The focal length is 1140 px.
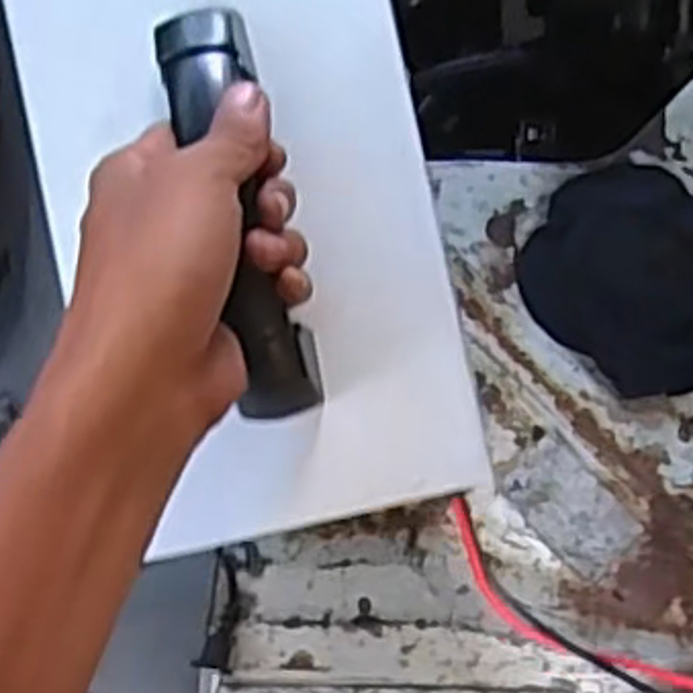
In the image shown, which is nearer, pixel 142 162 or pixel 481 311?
pixel 142 162

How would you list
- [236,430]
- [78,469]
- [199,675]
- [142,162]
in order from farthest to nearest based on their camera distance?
[199,675]
[236,430]
[142,162]
[78,469]

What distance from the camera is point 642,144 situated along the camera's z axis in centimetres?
73.4

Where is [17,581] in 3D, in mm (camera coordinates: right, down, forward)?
(-98, 72, 364)

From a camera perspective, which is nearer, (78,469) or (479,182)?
(78,469)

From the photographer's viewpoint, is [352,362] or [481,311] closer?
[352,362]

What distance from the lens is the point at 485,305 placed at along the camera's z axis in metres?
0.733

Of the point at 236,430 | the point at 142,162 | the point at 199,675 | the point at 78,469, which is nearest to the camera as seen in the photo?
the point at 78,469

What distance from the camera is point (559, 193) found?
2.395 ft

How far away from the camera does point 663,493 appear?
70.1 centimetres

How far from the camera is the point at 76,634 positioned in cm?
38.0

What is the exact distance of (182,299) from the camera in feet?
1.314

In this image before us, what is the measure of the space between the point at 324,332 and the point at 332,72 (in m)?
0.115

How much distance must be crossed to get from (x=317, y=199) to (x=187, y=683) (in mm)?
333

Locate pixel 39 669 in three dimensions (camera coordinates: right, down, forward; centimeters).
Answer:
(-9.4, 10.1, 36.9)

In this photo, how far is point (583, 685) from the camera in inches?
26.17

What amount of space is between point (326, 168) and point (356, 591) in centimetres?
29.5

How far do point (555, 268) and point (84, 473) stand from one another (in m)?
0.411

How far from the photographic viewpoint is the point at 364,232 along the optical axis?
50.7 centimetres

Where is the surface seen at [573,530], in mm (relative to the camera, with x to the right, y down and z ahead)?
(144, 117, 711)

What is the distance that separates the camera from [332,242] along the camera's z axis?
0.511 metres

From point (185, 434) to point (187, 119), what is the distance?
148 mm

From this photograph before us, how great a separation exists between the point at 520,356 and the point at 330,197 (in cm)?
25.7
